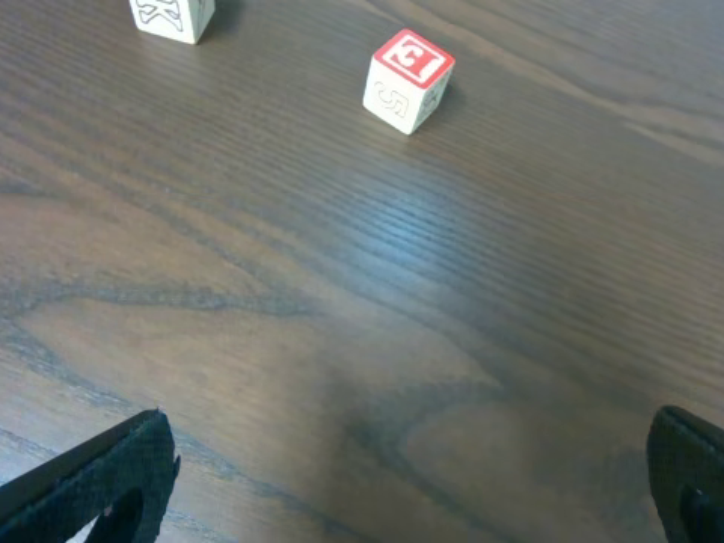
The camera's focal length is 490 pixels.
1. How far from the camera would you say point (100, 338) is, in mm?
About 180 millimeters from the camera.
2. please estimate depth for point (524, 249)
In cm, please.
Roughly 22.2 centimeters from the viewpoint.
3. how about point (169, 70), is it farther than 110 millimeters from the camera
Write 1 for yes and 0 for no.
1
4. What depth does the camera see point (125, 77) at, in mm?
Roughly 231 millimeters from the viewpoint.
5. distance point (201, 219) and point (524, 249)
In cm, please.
My estimate is 14.2 centimeters.
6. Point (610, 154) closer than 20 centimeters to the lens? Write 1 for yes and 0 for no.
0
